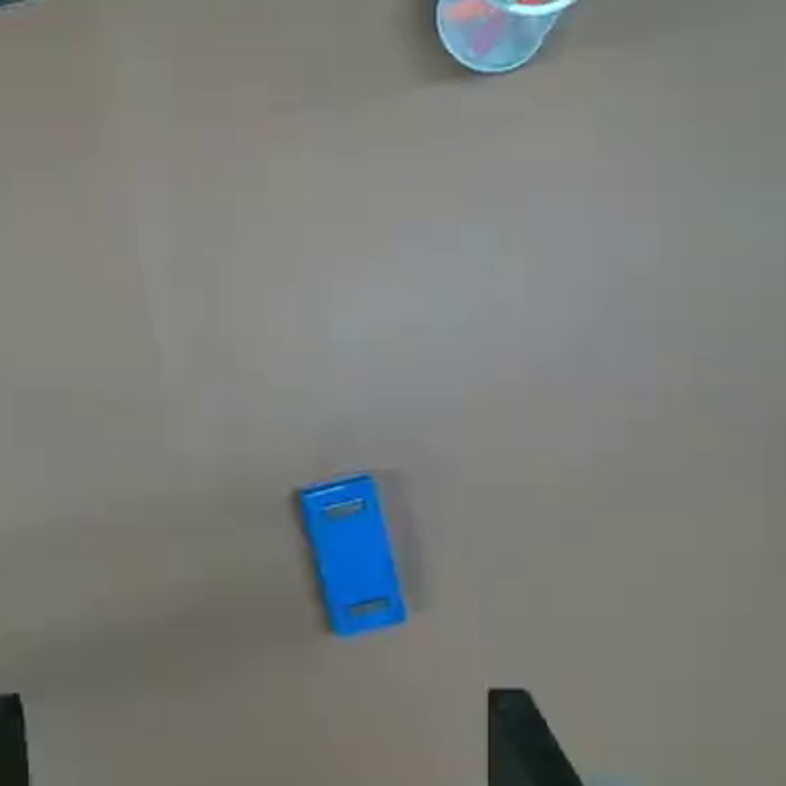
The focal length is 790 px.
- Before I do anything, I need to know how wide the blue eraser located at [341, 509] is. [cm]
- 5.3 cm
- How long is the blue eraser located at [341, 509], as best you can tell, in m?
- 0.108 m
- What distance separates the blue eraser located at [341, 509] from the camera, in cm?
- 55.3 cm
